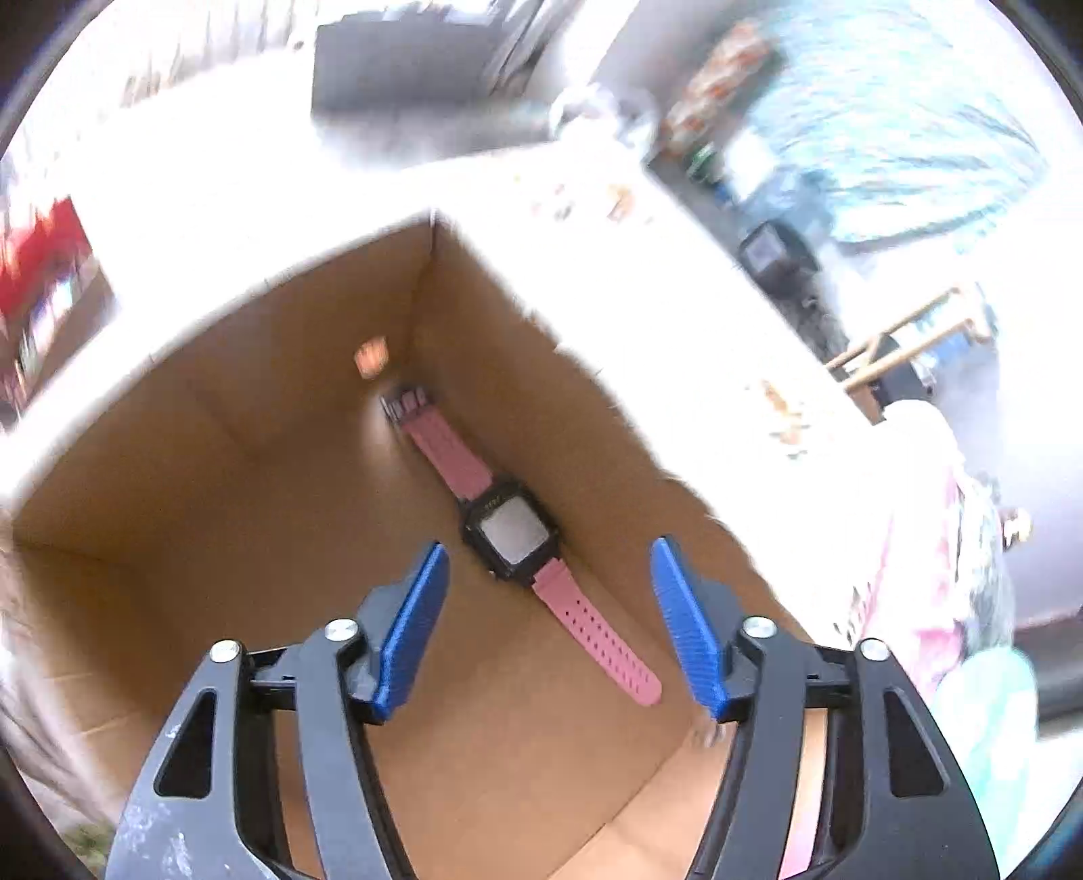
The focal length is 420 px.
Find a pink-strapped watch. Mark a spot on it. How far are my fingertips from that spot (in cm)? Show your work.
Where the fingertips would meet: pixel (557, 560), depth ≈ 12.9 cm
Pink-strapped watch: pixel (509, 530), depth ≈ 20.3 cm
Forward = object depth − fingertip depth = 20.3 − 12.9 = 7.4 cm
Right of the fingertips ≈ -2.3 cm
Down from the fingertips ≈ 0.5 cm
Straight-line distance = √(forward² + right² + down²) = √(7.4² + (-2.3)² + 0.5²) = 7.8 cm
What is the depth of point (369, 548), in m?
0.19
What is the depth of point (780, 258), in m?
1.21
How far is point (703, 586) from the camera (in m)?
0.09
